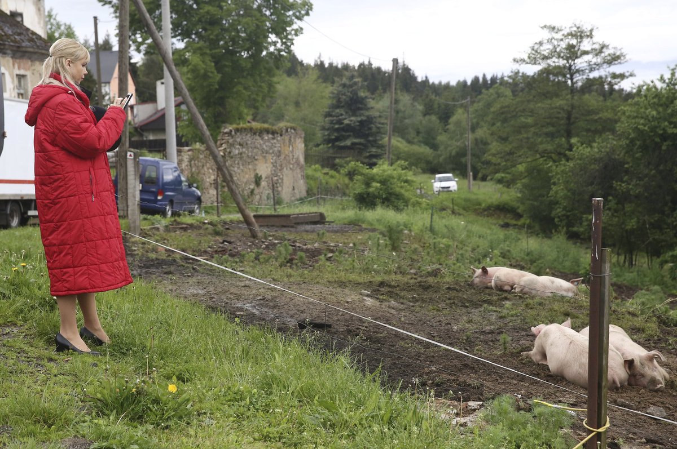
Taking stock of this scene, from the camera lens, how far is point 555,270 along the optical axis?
18141 millimetres

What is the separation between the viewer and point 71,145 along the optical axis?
462cm

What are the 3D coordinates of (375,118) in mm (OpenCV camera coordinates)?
(2486, -7173, 44500)

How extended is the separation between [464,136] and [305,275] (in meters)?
63.3

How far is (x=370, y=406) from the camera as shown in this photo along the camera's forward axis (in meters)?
3.98

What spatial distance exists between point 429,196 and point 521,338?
30251 millimetres

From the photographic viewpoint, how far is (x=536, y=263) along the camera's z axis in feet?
53.7

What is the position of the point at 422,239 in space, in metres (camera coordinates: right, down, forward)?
(2.28, 0.40, 17.84)

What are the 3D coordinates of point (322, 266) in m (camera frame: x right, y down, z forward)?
(-0.26, 0.71, 11.13)

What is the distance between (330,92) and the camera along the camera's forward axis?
148 feet

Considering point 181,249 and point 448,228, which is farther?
point 448,228

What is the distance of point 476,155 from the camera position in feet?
232

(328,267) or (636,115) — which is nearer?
(328,267)

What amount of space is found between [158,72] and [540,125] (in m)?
52.0

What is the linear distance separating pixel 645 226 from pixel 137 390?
21.5 metres

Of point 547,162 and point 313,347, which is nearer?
point 313,347

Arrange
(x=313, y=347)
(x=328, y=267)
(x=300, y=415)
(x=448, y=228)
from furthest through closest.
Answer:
(x=448, y=228) > (x=328, y=267) > (x=313, y=347) > (x=300, y=415)

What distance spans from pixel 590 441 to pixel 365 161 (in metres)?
40.3

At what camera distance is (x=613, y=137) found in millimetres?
25453

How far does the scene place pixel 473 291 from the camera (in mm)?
9711

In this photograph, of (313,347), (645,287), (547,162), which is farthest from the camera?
(547,162)

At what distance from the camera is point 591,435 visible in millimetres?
3668

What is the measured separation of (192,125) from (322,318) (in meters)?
27.4
